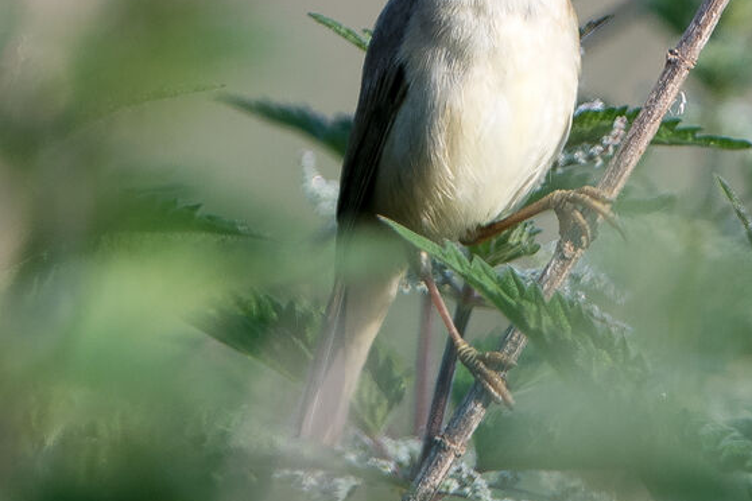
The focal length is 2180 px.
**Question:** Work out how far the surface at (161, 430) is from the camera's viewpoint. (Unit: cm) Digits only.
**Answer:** 38.6

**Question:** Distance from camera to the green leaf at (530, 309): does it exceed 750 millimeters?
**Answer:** No

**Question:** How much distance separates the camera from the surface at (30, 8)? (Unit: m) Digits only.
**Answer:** 0.371

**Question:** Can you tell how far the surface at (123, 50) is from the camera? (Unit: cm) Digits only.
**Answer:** 37.7

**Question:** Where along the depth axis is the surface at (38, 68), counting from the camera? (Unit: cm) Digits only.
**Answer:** 37.1

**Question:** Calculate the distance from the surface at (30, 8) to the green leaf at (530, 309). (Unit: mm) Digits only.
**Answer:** 102

